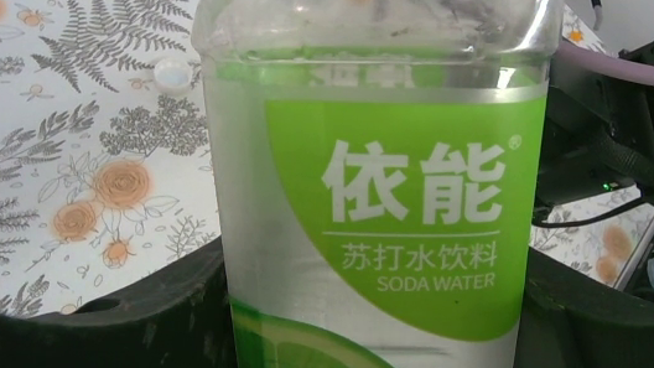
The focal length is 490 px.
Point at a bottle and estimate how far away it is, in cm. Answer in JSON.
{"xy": [377, 22], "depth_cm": 6.7}
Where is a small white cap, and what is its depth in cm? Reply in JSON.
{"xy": [172, 74], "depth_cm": 42.8}
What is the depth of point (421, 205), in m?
0.071
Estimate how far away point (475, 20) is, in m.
0.068
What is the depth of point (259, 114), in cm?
6.9
